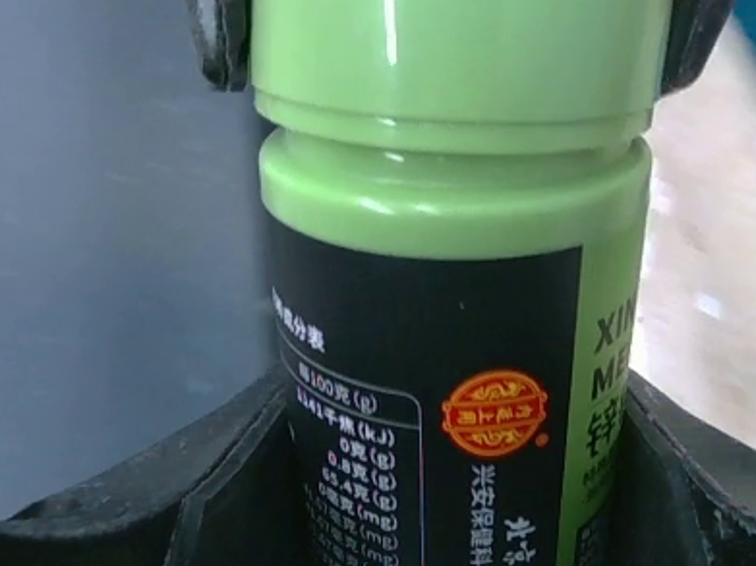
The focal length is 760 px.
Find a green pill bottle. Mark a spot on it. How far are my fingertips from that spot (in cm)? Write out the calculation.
Where the fingertips would meet: at (458, 366), depth ≈ 14.9 cm
Green pill bottle: at (457, 165), depth ≈ 7.5 cm
Forward = object depth − fingertip depth = 7.5 − 14.9 = -7.4 cm
Right of the fingertips ≈ 0.1 cm
Down from the fingertips ≈ -2.9 cm
Total distance = √(forward² + right² + down²) = √((-7.4)² + 0.1² + (-2.9)²) = 7.9 cm
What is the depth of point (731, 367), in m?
0.311
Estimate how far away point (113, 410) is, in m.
0.436
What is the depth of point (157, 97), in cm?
45.0
